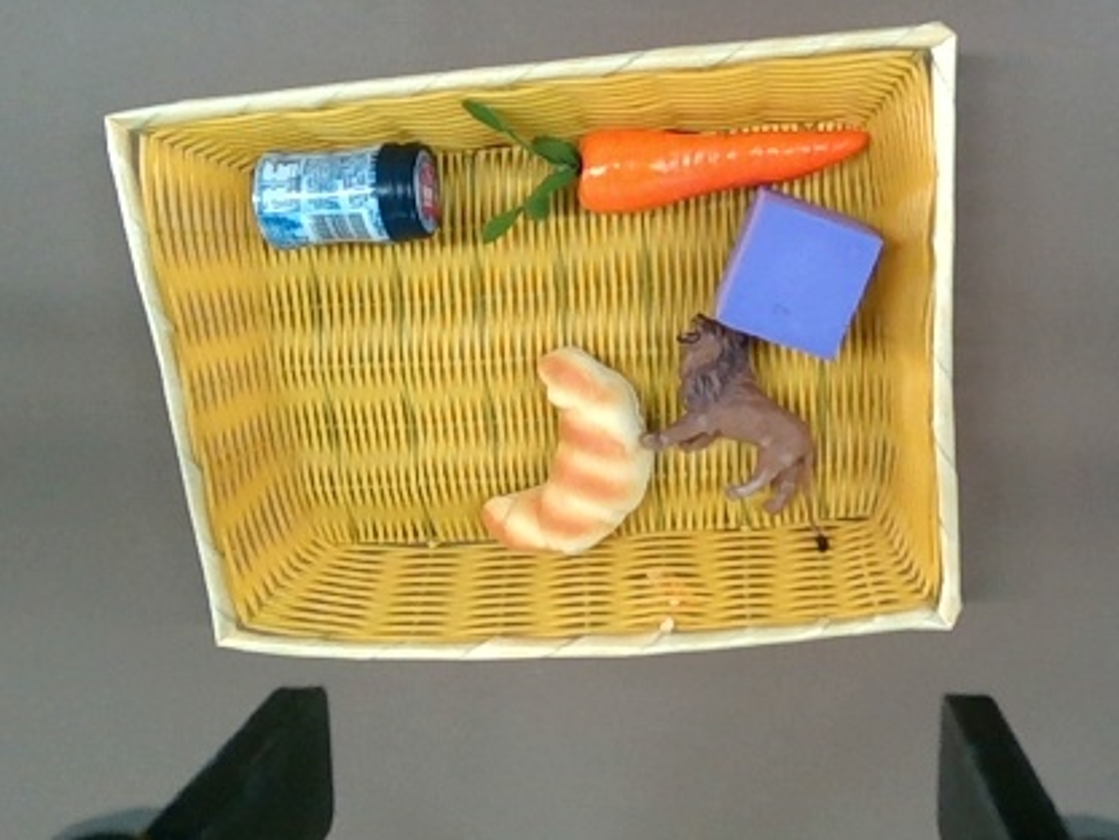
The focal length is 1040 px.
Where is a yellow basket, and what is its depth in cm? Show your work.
Position in the image: (173, 366)
Opposite edges: (168, 397), (951, 326)
Size in pixels = √((951 - 168)² + (397 - 326)²) = 786 px
Real size ≈ 38.2 cm
Distance = focal length × real size / size in pixels = 1040 × 38.2 / 786 = 50.5 cm
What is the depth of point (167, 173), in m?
0.495
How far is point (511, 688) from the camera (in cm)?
60.3
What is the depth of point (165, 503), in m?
0.587
